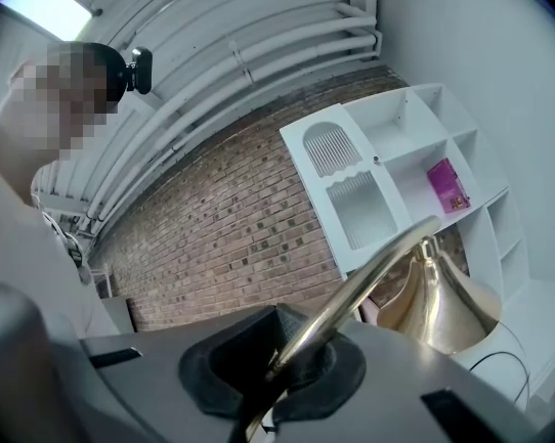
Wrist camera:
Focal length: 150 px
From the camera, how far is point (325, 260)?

80.4 cm

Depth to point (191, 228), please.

110.6 cm

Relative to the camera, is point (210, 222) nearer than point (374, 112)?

no

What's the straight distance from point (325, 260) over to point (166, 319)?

147.0 cm

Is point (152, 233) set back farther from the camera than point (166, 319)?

yes

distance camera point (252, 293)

89.1 cm

